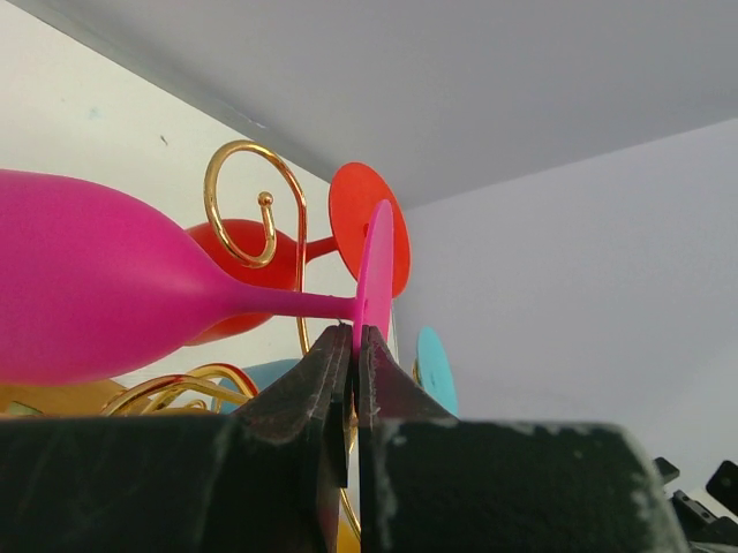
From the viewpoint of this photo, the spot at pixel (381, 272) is 6.5 inches away.
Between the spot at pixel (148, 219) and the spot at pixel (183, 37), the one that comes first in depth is the spot at pixel (148, 219).
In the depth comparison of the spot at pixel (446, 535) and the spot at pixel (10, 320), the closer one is the spot at pixel (446, 535).
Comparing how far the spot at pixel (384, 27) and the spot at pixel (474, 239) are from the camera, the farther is the spot at pixel (474, 239).
